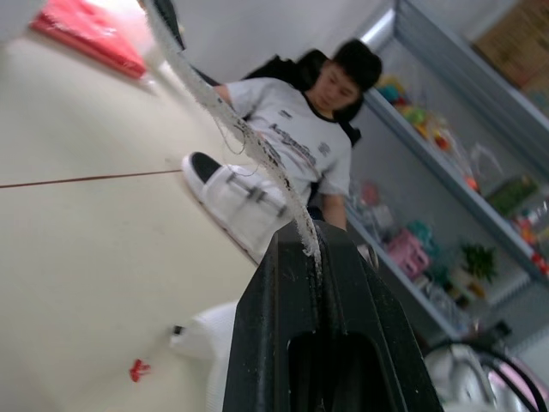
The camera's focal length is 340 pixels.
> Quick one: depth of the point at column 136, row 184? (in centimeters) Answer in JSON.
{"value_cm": 30.3}
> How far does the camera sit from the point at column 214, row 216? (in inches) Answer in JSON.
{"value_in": 14.5}
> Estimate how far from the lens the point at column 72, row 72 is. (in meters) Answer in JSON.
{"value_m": 0.353}
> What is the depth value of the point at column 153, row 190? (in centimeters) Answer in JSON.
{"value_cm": 31.8}
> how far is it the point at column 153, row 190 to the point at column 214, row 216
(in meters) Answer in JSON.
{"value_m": 0.074}
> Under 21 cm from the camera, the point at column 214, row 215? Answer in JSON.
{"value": false}
